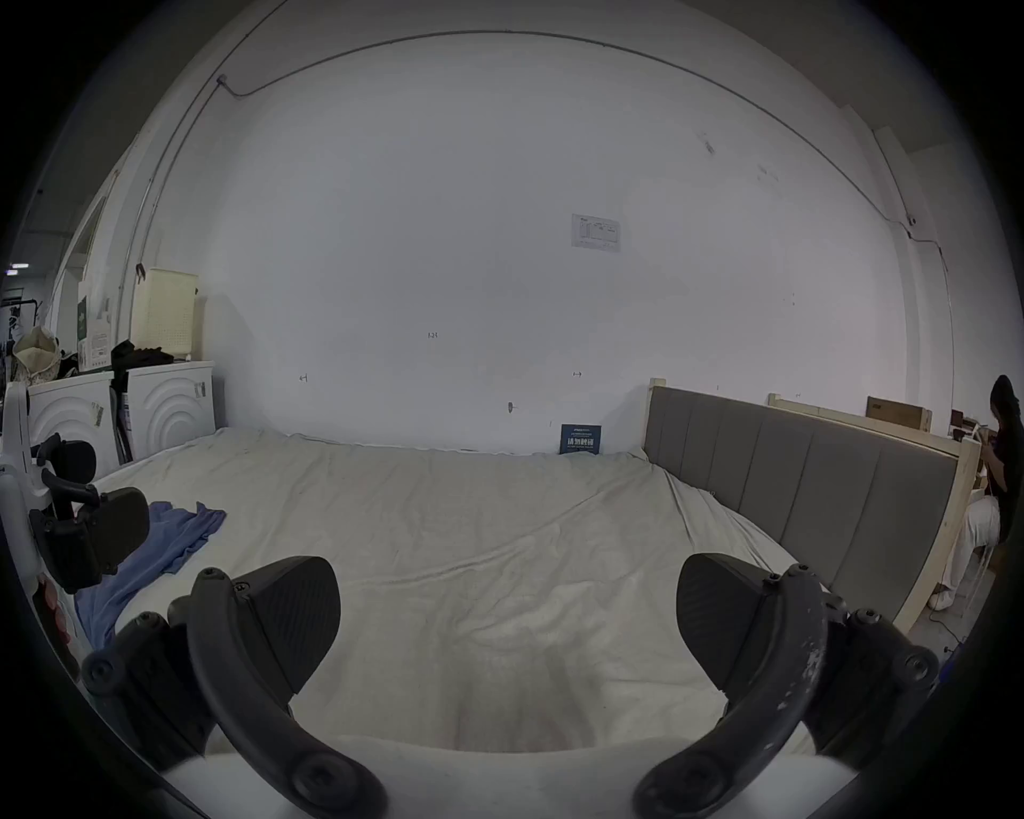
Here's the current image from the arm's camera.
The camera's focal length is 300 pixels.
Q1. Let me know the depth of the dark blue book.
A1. It's 1.276 meters away.

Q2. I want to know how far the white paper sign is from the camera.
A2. 1.143 meters, roughly.

